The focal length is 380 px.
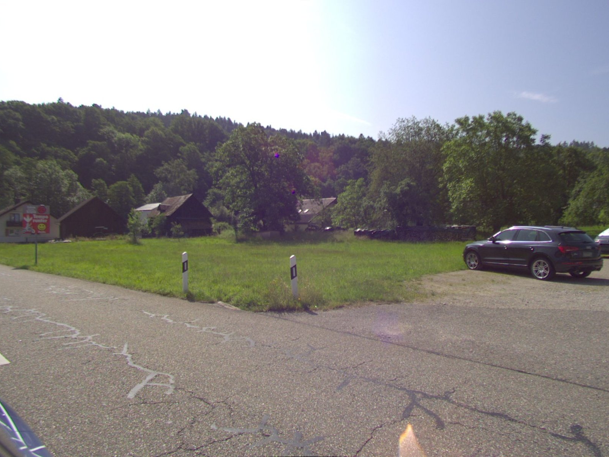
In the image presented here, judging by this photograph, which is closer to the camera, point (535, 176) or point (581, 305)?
point (581, 305)

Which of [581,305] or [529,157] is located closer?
[581,305]

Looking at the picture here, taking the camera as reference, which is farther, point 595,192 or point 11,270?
point 595,192

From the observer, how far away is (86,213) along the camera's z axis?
63020mm

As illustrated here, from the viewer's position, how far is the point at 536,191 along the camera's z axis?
37.1 metres

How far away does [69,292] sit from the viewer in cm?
994

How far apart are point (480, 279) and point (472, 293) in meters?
2.84

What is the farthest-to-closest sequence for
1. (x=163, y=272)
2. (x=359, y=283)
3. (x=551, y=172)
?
(x=551, y=172)
(x=163, y=272)
(x=359, y=283)

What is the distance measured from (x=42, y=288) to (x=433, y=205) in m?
41.7

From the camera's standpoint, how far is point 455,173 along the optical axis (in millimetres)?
39101

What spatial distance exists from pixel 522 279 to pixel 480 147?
89.0 feet

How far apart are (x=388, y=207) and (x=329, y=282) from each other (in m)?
30.7

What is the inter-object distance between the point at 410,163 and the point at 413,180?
2252mm

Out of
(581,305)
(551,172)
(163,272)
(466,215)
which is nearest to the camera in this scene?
(581,305)

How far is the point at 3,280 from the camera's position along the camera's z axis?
12.8 metres

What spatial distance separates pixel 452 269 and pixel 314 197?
4585cm

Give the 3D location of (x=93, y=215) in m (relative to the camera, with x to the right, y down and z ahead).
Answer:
(-35.18, -2.14, 63.66)

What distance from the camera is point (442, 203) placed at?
153 ft

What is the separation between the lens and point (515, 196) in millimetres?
37848

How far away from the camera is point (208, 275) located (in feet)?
47.7

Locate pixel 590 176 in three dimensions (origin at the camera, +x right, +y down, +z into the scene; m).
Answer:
(35.65, -6.30, 46.98)

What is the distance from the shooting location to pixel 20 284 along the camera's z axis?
38.7 ft

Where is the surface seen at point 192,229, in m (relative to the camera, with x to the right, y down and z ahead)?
(-17.50, 0.21, 59.45)
